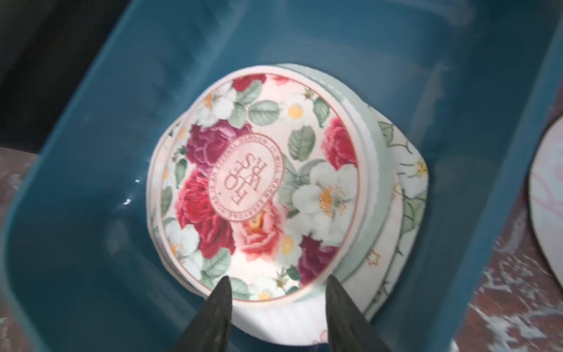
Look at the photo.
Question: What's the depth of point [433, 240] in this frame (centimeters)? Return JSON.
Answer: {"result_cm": 9.3}

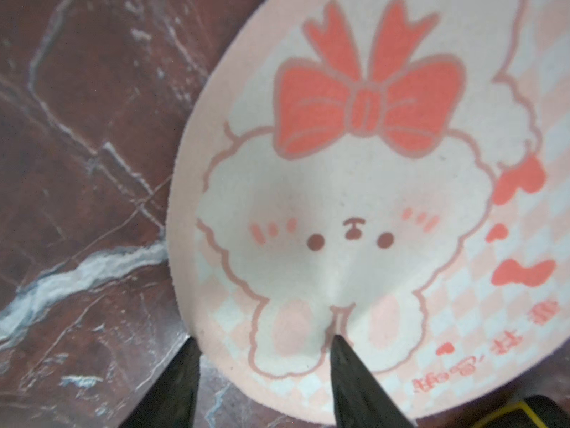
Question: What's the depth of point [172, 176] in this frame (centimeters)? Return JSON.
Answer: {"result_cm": 6.9}

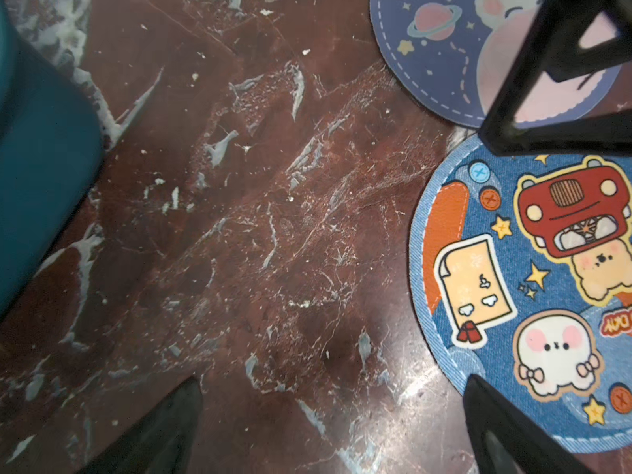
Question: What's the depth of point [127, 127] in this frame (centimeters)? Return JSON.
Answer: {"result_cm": 17.5}

